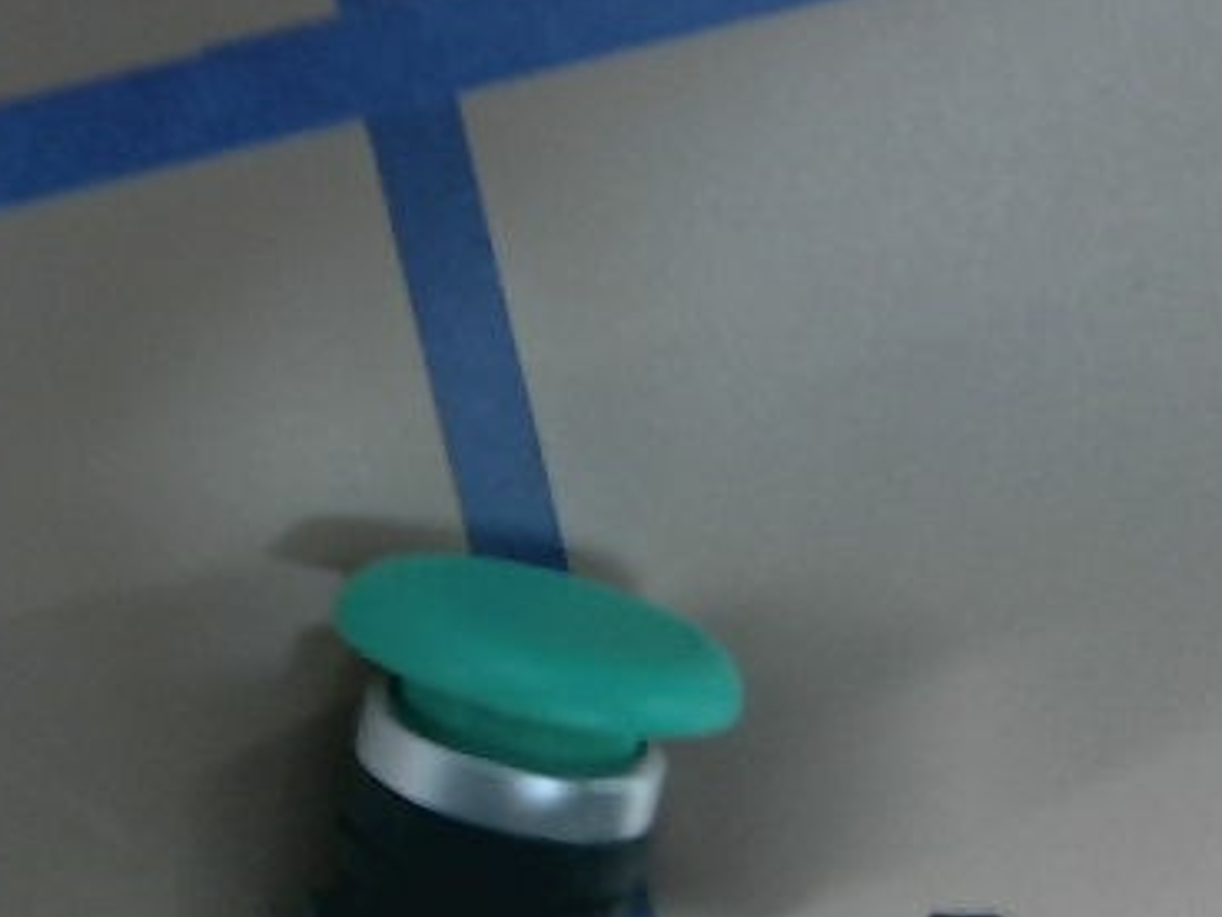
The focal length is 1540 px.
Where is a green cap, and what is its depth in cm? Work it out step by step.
Position in the image: (539, 669)
Endpoints: (335, 618), (735, 718)
Apparent size = sqrt((735 - 335)**2 + (718 - 618)**2) = 412 px
Actual size ~ 3.8 cm
Depth = focal length * actual size / apparent size = 1540 * 3.8 / 412 = 14.2 cm
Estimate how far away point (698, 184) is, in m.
0.165
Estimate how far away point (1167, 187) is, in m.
0.176
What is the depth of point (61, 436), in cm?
15.5
